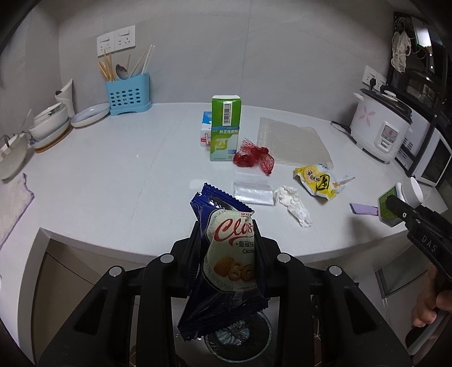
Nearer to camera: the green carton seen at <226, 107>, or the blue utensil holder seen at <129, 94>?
the green carton
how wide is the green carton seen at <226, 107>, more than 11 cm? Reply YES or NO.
NO.
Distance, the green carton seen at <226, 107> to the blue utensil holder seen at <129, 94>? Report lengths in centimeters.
Looks like 41.7 cm.
